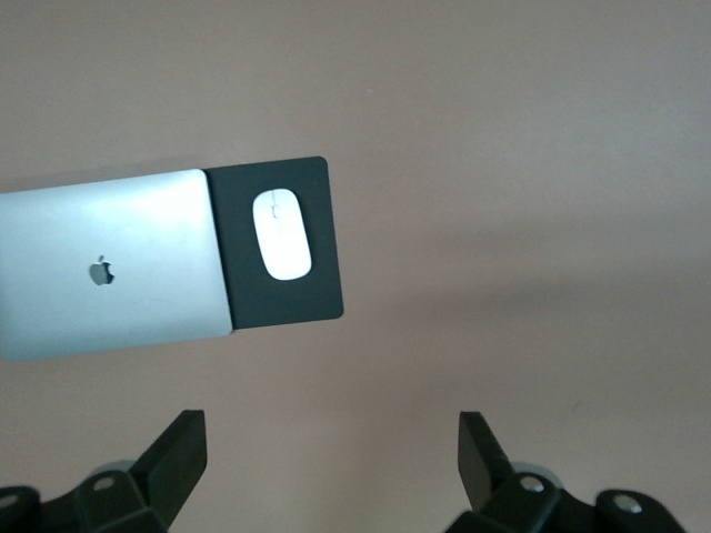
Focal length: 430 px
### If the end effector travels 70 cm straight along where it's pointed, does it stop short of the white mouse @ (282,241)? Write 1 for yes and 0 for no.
0

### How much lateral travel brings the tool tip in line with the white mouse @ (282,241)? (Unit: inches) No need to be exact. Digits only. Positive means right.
-3

